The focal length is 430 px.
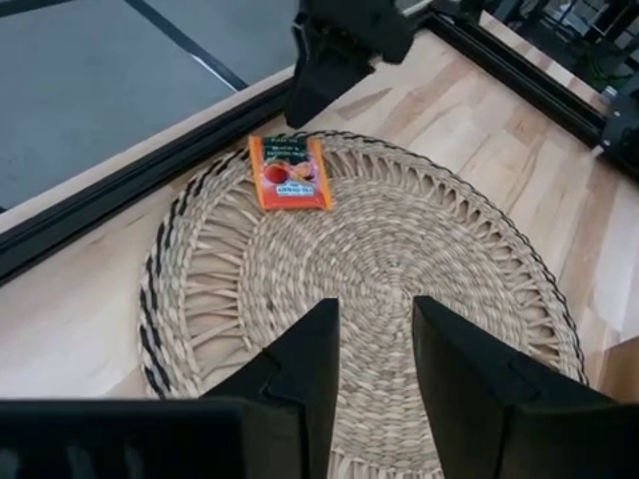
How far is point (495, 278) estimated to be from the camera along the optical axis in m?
0.397

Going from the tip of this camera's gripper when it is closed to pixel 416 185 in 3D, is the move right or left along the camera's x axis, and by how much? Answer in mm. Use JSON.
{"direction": "right", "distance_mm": 83}

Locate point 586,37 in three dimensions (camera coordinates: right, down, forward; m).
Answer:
(1.648, -1.246, 2.576)

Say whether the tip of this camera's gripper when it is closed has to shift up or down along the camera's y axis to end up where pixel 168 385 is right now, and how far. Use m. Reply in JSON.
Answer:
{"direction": "down", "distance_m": 0.068}

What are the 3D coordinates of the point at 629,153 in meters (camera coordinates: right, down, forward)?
(0.439, -0.122, 0.587)

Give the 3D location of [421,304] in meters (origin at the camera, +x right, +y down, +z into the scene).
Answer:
(0.024, 0.015, 0.100)

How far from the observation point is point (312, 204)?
37.1 centimetres

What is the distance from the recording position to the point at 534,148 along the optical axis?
560 mm

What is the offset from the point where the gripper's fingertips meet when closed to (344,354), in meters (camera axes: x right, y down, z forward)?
(0.003, 0.062, 0.200)

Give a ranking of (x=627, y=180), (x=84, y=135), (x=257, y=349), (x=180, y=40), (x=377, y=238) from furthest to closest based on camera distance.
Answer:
1. (x=180, y=40)
2. (x=84, y=135)
3. (x=627, y=180)
4. (x=377, y=238)
5. (x=257, y=349)

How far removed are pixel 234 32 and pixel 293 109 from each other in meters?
1.877

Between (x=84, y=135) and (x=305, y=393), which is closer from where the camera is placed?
(x=305, y=393)

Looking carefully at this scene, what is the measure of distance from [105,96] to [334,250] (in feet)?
4.878

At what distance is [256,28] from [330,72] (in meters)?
1.948

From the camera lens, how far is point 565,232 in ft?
1.570

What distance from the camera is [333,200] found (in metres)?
0.390

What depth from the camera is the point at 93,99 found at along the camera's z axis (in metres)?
1.508

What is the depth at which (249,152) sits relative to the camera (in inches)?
15.32

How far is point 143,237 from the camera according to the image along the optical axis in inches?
12.45

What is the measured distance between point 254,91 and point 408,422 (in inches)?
13.19

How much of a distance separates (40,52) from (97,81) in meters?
0.222

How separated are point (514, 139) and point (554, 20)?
2.659m

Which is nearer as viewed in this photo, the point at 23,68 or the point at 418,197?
the point at 418,197

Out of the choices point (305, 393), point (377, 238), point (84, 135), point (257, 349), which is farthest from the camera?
point (84, 135)

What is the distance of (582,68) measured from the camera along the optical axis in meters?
2.354

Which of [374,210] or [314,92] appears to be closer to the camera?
[314,92]

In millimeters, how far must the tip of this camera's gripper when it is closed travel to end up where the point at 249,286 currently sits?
219
